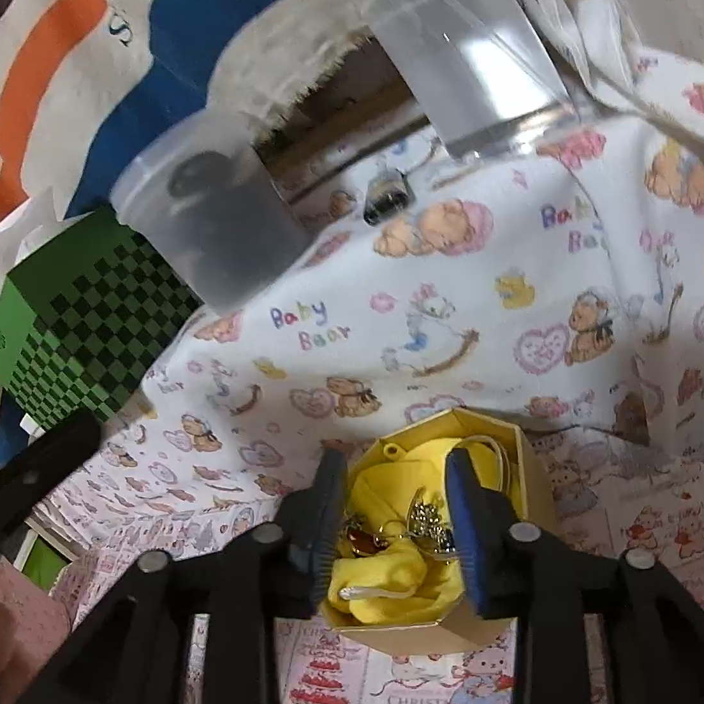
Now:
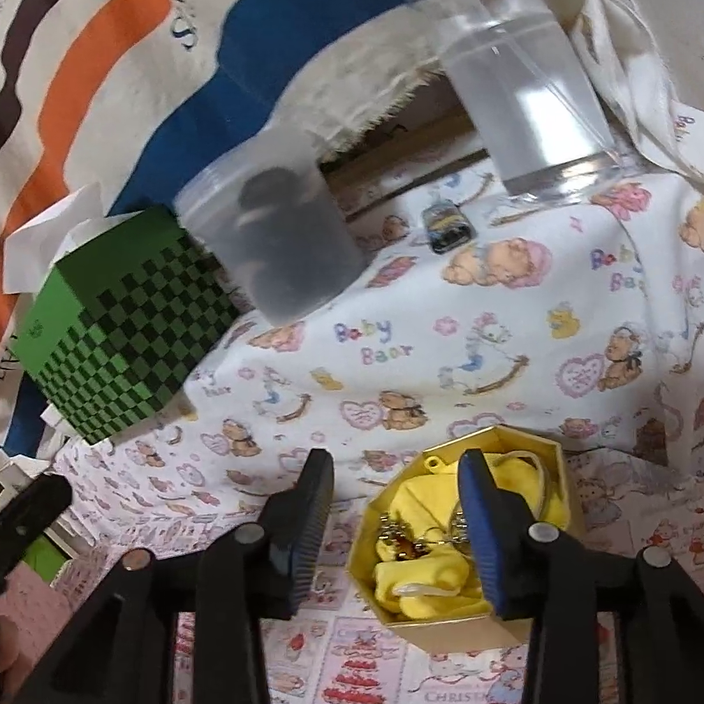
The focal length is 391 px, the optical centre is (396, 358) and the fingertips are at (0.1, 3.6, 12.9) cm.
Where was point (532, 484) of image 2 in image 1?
[492, 470]
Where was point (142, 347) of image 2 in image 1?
[97, 349]
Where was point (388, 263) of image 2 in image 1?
[327, 241]
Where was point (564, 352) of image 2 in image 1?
[520, 324]
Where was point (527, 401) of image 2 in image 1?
[483, 380]
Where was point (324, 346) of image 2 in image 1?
[262, 334]
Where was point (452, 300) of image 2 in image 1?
[386, 273]
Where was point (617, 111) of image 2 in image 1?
[567, 55]
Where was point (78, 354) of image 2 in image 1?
[39, 361]
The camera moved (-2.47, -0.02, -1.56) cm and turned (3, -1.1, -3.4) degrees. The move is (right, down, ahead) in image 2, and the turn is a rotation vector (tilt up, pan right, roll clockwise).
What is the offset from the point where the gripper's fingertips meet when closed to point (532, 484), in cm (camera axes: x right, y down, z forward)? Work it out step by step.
In image 1: (492, 470)
Lens distortion: too large to triangulate
Estimated depth ≈ 18.3 cm
Right of the camera ≈ 6.9 cm
Down from the camera ≈ 6.4 cm
Offset = (right, down, depth) - fingertips = (6.9, 6.4, 18.3) - (0.1, 3.6, 12.9) = (6.8, 2.8, 5.4) cm
Between the fingers? no
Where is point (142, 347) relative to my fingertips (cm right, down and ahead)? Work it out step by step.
In image 1: (97, 349)
Lens distortion: too large to triangulate
Estimated depth ≈ 23.4 cm
Right of the camera ≈ -17.9 cm
Down from the camera ≈ -0.7 cm
Offset = (right, down, depth) - fingertips = (-17.9, -0.7, 23.4) - (0.1, 3.6, 12.9) = (-18.0, -4.3, 10.5) cm
Between the fingers? no
